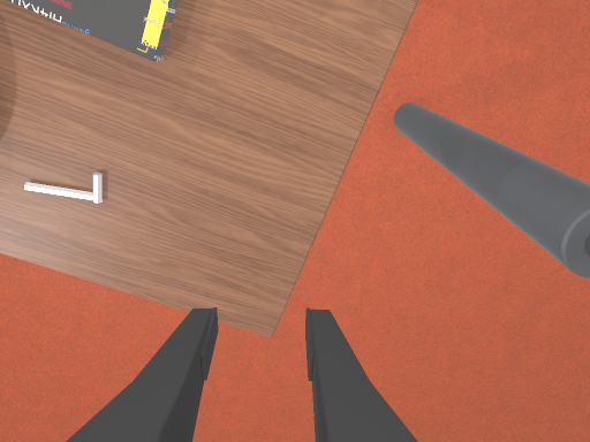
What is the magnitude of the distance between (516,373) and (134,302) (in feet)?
4.78

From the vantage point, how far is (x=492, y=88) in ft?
3.93

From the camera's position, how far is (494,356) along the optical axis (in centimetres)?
156.2

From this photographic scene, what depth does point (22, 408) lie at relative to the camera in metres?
1.69

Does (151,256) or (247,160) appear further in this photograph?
(151,256)

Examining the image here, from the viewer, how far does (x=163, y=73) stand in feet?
1.30

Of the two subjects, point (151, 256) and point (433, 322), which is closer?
point (151, 256)

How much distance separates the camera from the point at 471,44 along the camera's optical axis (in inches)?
45.45

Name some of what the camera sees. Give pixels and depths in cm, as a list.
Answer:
- hex key (72, 192): 43.5 cm

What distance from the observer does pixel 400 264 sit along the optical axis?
4.654ft

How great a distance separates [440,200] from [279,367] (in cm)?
86.0

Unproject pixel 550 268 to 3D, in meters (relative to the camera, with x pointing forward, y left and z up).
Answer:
(1.419, -0.870, -0.163)

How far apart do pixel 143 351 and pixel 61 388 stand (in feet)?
1.30

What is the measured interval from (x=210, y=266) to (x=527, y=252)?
4.171 ft

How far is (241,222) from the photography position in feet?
1.49

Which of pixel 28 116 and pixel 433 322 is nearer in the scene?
pixel 28 116

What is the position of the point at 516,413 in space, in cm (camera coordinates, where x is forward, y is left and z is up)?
(167.0, -89.0, -77.4)

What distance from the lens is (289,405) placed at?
166.7 centimetres
